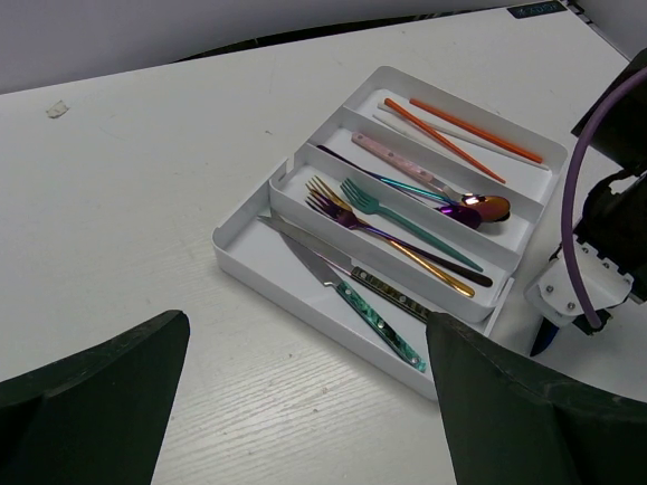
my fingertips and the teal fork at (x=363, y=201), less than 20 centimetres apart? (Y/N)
N
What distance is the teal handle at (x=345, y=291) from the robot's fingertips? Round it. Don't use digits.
twenty-nine centimetres
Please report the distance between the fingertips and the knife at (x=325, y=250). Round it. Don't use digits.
thirty-two centimetres
